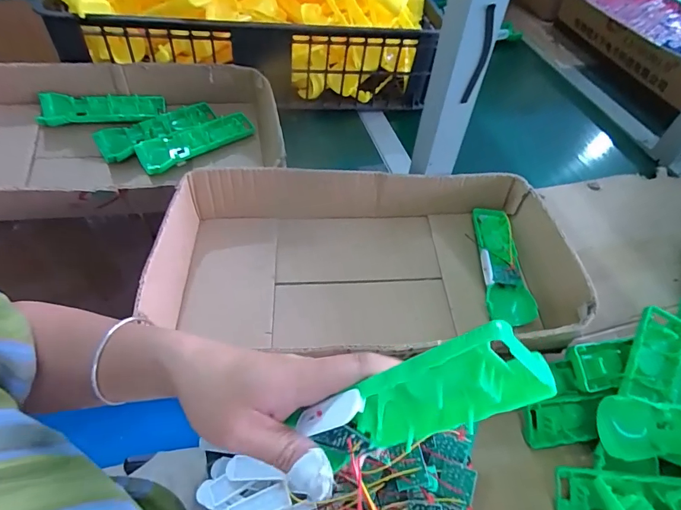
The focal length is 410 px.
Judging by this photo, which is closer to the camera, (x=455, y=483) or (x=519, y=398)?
(x=519, y=398)

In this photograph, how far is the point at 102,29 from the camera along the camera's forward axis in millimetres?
549

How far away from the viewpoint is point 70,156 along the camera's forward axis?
568 mm

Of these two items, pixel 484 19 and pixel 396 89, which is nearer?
pixel 484 19

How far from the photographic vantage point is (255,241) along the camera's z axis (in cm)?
50.6

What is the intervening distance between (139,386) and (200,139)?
0.410m

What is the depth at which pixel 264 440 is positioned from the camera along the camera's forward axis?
20.6cm

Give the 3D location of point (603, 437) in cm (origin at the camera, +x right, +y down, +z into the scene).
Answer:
(22.4, 15.5, 35.3)

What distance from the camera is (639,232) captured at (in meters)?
0.598

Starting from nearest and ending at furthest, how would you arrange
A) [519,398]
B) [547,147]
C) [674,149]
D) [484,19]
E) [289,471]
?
[519,398] → [289,471] → [484,19] → [674,149] → [547,147]

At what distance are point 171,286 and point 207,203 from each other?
112 millimetres

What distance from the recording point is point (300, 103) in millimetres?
695

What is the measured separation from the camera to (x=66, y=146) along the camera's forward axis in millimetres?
576

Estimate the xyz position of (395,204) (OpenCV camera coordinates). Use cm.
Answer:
(7.2, -6.5, 54.0)

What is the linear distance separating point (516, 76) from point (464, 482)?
996 millimetres

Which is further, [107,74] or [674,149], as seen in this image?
[674,149]

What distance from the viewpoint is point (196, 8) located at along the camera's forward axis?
571 mm

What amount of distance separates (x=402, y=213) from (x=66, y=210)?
0.416m

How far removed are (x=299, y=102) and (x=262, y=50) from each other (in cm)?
9.9

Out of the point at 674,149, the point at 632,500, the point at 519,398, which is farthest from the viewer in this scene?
the point at 674,149

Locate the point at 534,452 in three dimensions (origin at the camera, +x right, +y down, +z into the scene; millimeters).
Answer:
(182, 185, 388)

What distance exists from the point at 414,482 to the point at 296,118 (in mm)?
559

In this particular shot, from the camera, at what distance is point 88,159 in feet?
1.856
